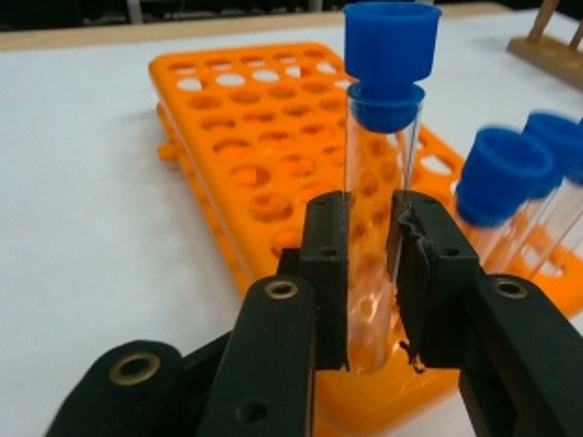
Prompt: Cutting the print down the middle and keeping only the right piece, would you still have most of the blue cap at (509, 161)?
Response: yes

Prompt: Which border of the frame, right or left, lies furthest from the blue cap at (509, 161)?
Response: left

